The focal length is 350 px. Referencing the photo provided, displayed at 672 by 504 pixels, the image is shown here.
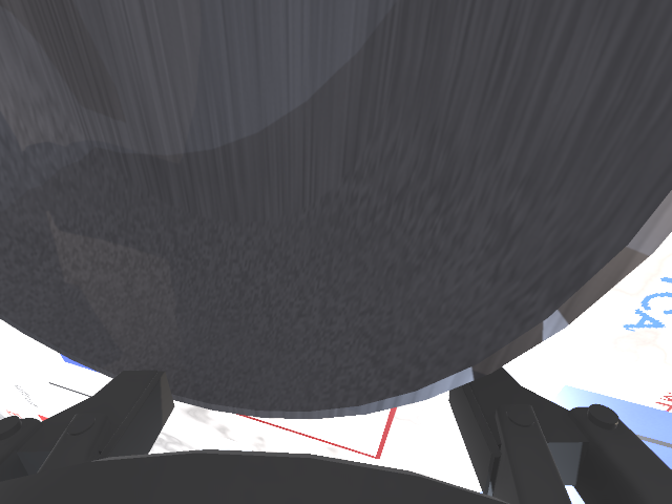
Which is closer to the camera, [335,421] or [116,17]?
[116,17]

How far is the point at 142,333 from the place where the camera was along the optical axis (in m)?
0.102

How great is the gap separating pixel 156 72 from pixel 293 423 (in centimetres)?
15.0

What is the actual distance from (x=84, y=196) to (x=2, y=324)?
14.6 centimetres

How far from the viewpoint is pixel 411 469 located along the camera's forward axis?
0.524 ft

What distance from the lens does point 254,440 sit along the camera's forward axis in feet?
0.606

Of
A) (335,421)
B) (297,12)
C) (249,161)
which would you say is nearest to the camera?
(297,12)

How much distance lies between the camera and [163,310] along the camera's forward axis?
0.103 meters

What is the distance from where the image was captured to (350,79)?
72 mm

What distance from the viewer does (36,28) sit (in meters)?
0.084

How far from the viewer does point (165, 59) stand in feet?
0.262

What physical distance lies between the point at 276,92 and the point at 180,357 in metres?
0.075

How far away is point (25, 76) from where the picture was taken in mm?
90

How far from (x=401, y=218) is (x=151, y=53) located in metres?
0.068

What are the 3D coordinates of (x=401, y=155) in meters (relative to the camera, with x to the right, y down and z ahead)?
(0.014, -0.020, 0.073)

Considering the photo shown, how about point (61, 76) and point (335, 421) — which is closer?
point (61, 76)

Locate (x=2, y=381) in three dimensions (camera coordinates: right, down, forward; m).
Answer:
(-0.224, 0.087, 0.235)
